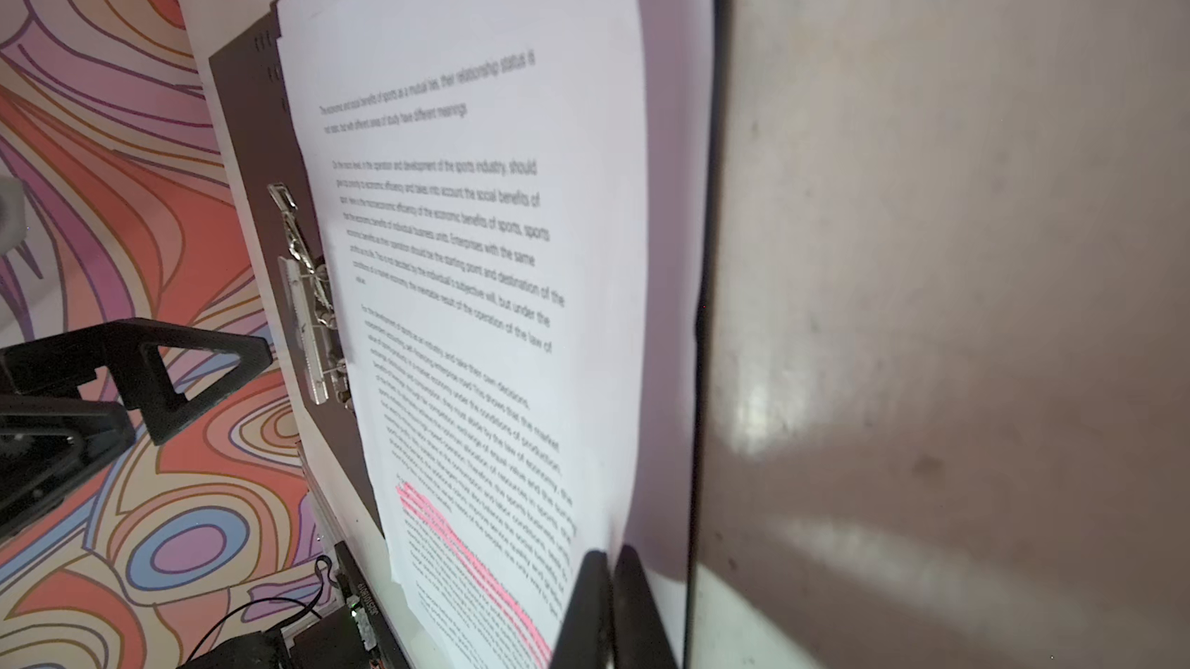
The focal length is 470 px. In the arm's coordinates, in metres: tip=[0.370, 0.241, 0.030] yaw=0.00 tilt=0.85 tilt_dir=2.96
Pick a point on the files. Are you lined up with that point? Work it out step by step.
Files: at (480, 248)
Spot straight below the gripper: (639, 543)
Gap right in the image ≈ -0.052 m
Gap up in the image ≈ 0.051 m
Image right, in the arm's axes = (cos(yaw), sin(yaw)) = (cos(0.00), sin(0.00)) = (1.000, 0.000)
Image up, in the arm's axes = (-sin(yaw), cos(yaw)) = (0.000, 1.000)
Move = gap right × image right + gap up × image up = -0.052 × (1.000, 0.000) + 0.051 × (0.000, 1.000) = (-0.052, 0.051) m
New position = tip + move = (0.370, 0.241) + (-0.052, 0.051) = (0.318, 0.292) m
Length of the move = √((-0.052)² + 0.051²) = 0.073 m
Lined up (within 0.02 m)? 0.073 ≥ 0.02, so no
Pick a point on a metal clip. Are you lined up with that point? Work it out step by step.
Metal clip: at (313, 322)
Spot straight below the gripper: (639, 543)
Gap right in the image ≈ -0.206 m
Gap up in the image ≈ -0.008 m, after correcting for the viewing angle (in raw pixels, the point is above the landing spot)
Image right, in the arm's axes = (cos(yaw), sin(yaw)) = (cos(0.00), sin(0.00)) = (1.000, 0.000)
Image up, in the arm's axes = (-sin(yaw), cos(yaw)) = (0.000, 1.000)
Move = gap right × image right + gap up × image up = -0.206 × (1.000, 0.000) + (-0.008) × (0.000, 1.000) = (-0.206, -0.008) m
New position = tip + move = (0.370, 0.241) + (-0.206, -0.008) = (0.164, 0.233) m
Length of the move = √((-0.206)² + (-0.008)²) = 0.206 m
Lined up (within 0.02 m)? 0.206 ≥ 0.02, so no
